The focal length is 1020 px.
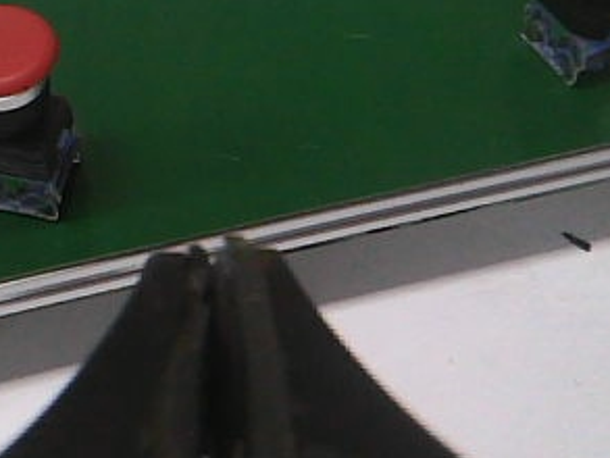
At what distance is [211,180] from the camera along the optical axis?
37.5 cm

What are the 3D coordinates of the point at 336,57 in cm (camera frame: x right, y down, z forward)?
(1.3, -6.9, 41.2)

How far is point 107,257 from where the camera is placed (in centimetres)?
35.5

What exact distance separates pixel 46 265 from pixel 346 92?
0.135 m

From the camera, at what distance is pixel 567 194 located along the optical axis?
18.32 inches

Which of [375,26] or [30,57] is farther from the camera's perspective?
[375,26]

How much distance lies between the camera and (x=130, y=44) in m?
0.410

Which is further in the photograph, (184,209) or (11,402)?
(11,402)

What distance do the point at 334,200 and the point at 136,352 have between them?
28.3 centimetres

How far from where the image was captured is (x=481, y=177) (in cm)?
38.6

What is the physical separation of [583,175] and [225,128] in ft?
0.453

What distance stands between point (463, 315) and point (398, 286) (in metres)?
0.028

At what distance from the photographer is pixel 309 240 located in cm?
38.1

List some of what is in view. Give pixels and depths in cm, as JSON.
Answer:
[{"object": "red button", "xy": [3, 113], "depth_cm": 31.0}, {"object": "green conveyor belt", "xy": [336, 78], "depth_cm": 40.7}]

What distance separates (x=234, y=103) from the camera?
1.301 ft

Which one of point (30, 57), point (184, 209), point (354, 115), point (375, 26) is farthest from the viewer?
point (375, 26)

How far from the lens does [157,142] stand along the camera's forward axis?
1.257 ft

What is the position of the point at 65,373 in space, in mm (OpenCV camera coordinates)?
(-94, 56, 406)
